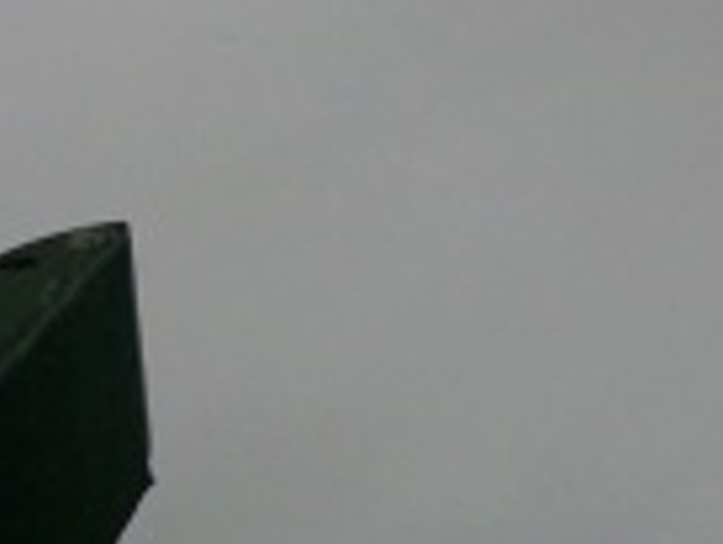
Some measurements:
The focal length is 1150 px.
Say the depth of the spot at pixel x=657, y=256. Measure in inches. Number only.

11.3

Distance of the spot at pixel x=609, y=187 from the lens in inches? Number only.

12.0

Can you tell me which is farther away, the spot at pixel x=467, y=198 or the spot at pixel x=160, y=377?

spot at pixel x=467, y=198

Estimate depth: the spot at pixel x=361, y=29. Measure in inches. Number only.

14.0

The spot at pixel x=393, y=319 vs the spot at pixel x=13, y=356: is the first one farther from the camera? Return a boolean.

True

